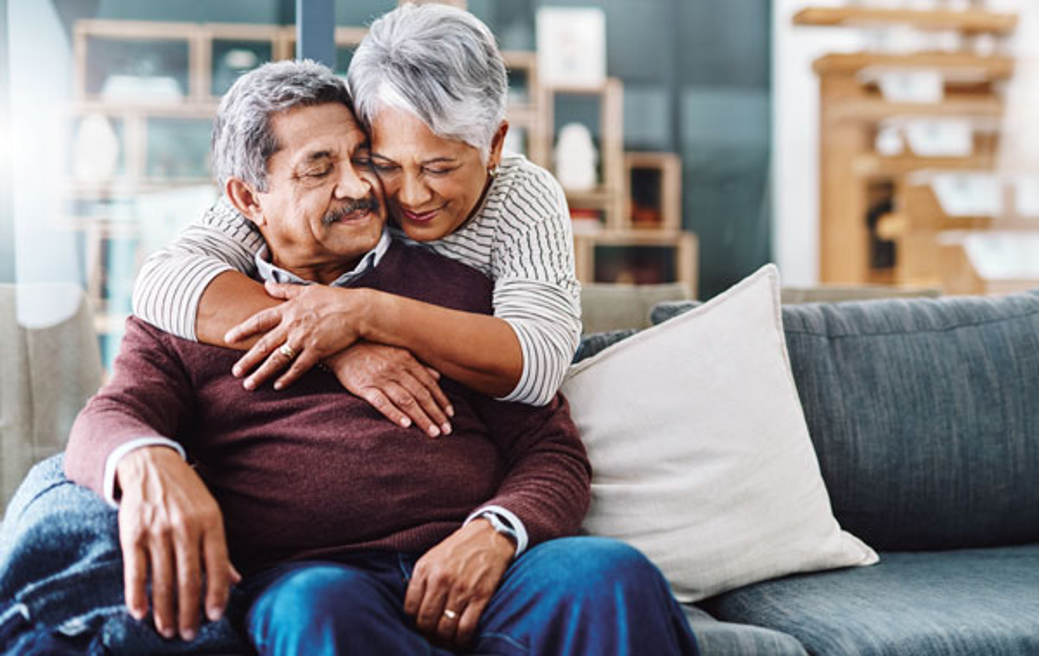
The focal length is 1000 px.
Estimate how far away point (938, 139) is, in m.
5.613
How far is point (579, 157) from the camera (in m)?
5.625
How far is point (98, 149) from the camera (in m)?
4.129
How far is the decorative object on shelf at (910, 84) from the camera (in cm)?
560.2
